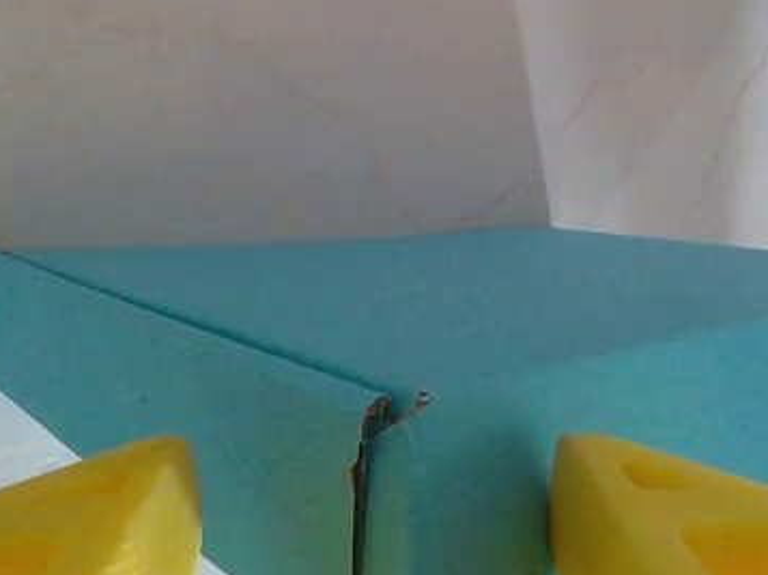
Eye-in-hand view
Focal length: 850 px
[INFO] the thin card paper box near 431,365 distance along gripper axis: 1.3 centimetres.
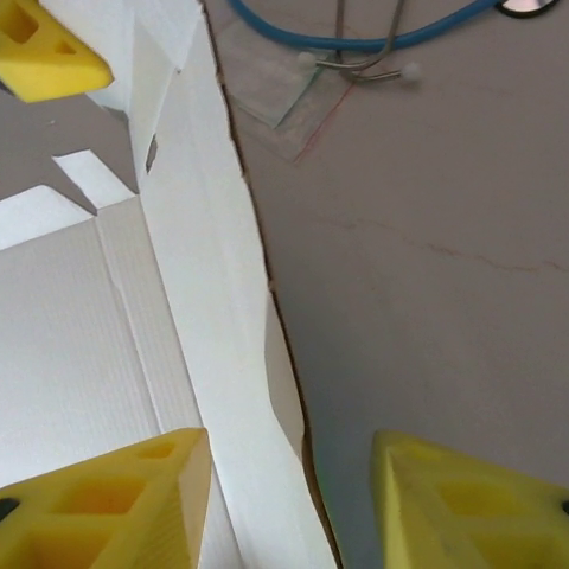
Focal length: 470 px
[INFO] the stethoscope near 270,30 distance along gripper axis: 32.0 centimetres.
